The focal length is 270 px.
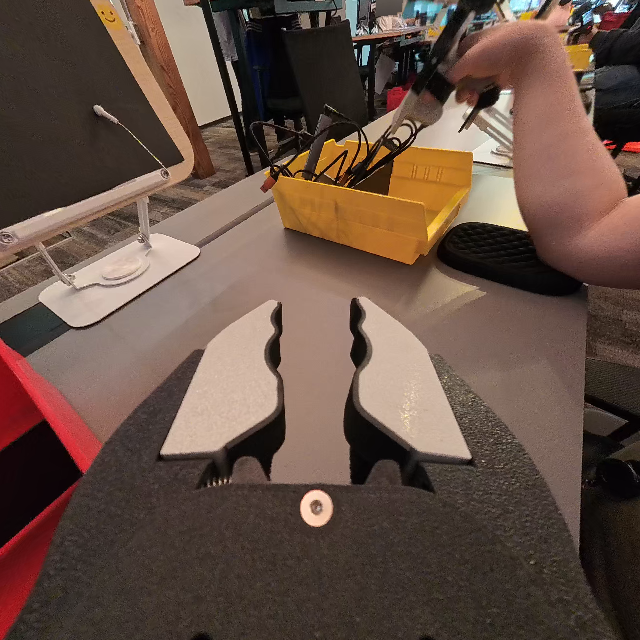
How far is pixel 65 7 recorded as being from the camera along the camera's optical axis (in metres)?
0.307

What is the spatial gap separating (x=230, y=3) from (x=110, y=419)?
8.853 ft

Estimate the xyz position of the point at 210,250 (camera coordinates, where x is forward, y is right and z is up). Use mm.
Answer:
(495, -201, 128)

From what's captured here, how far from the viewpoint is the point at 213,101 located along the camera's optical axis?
4.524 metres

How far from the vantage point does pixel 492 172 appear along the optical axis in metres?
0.706

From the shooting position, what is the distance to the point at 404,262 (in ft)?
1.358

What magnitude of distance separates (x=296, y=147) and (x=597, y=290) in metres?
2.754

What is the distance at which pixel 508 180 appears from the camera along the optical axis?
1.950ft

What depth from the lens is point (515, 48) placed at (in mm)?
320

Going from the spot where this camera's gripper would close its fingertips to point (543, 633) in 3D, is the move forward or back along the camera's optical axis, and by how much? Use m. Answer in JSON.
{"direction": "back", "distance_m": 0.107}

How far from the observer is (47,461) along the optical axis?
20.9 cm

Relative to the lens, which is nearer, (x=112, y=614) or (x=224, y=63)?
(x=112, y=614)

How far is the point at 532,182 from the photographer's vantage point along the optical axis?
331 millimetres

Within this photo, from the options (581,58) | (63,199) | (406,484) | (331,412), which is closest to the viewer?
(406,484)

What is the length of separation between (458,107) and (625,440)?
4.621 ft

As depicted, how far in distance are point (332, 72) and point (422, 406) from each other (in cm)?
168.8

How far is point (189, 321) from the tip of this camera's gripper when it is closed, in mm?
290

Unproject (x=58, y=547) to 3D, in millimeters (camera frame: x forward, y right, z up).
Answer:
(47, -46, -40)

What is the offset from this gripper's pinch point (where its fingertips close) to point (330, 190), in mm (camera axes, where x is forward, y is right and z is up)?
(254, 17, 184)

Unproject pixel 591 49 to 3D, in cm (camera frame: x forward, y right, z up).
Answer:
(125.1, 126.6, 125.9)

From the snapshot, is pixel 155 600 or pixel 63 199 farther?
pixel 63 199

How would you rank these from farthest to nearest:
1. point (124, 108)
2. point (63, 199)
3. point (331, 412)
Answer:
point (124, 108) > point (63, 199) > point (331, 412)

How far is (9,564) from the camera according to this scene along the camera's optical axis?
203 millimetres

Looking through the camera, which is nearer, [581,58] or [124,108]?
[124,108]

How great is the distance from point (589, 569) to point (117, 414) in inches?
18.35

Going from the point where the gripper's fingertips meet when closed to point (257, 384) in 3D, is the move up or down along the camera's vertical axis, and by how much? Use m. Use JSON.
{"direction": "down", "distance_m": 0.027}

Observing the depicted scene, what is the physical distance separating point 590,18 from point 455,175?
8.484 ft
